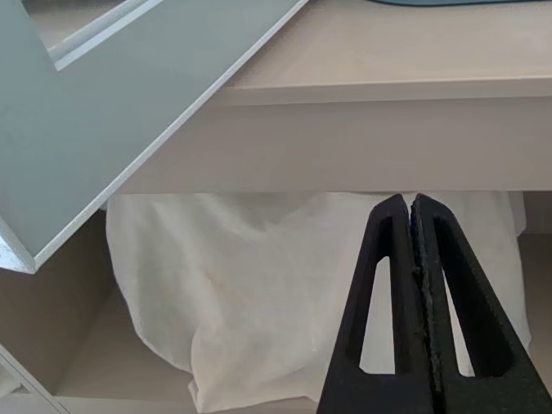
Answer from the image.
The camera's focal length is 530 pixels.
Measured from the camera, the counter at 536,52 is 35.0 centimeters away.
distance from the counter at 536,52 to the spot at 181,90 is roughly 23.8 centimeters
Of the two, the spot at 209,27 and the spot at 43,363, the farther is the spot at 43,363.
The range from the camera to the spot at 181,90 is 32.8 centimeters.
